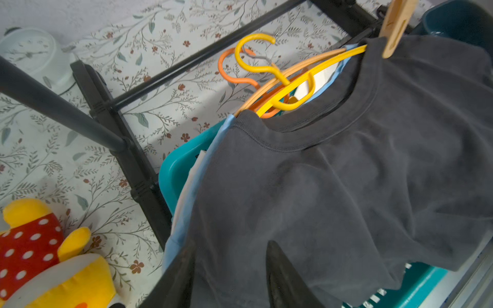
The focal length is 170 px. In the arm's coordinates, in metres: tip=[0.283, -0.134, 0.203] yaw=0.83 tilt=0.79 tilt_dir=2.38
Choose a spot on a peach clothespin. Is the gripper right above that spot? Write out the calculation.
Peach clothespin: pixel (393, 32)
Where the gripper would land: (232, 226)
Error right in the picture ≈ 0.189 m
Error up in the picture ≈ 0.207 m
Picture right, in the arm's axes = (cos(yaw), sin(yaw)) = (cos(0.83), sin(0.83)) = (0.675, 0.738)
Picture up, in the arm's axes = (-sin(yaw), cos(yaw)) = (-0.738, 0.675)
Move = error right · picture right + error up · picture up = 0.189 · (0.675, 0.738) + 0.207 · (-0.738, 0.675) = (-0.025, 0.279) m
Goal = tip + move = (0.283, -0.134) + (-0.025, 0.279) = (0.258, 0.145) m
Distance to move = √((-0.025)² + 0.279²) = 0.280 m
Lined up (within 0.02 m)? 0.280 ≥ 0.02, so no
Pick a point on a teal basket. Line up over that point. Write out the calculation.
Teal basket: pixel (175, 170)
Where the gripper would land: (232, 226)
Error right in the picture ≈ -0.066 m
Error up in the picture ≈ 0.063 m
Picture right, in the arm's axes = (cos(yaw), sin(yaw)) = (cos(0.83), sin(0.83)) = (0.675, 0.738)
Picture up, in the arm's axes = (-sin(yaw), cos(yaw)) = (-0.738, 0.675)
Move = error right · picture right + error up · picture up = -0.066 · (0.675, 0.738) + 0.063 · (-0.738, 0.675) = (-0.091, -0.006) m
Goal = tip + move = (0.283, -0.134) + (-0.091, -0.006) = (0.192, -0.140) m
Distance to move = √((-0.091)² + (-0.006)²) = 0.091 m
Lined up before the move (within 0.02 m)? 0.091 ≥ 0.02, so no
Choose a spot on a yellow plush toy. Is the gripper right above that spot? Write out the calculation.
Yellow plush toy: pixel (34, 240)
Where the gripper would land: (232, 226)
Error right in the picture ≈ -0.254 m
Error up in the picture ≈ -0.011 m
Picture right, in the arm's axes = (cos(yaw), sin(yaw)) = (cos(0.83), sin(0.83)) = (0.675, 0.738)
Picture up, in the arm's axes = (-sin(yaw), cos(yaw)) = (-0.738, 0.675)
Move = error right · picture right + error up · picture up = -0.254 · (0.675, 0.738) + (-0.011) · (-0.738, 0.675) = (-0.163, -0.195) m
Goal = tip + move = (0.283, -0.134) + (-0.163, -0.195) = (0.120, -0.329) m
Distance to move = √((-0.163)² + (-0.195)²) = 0.254 m
Lined up (within 0.02 m)? 0.254 ≥ 0.02, so no
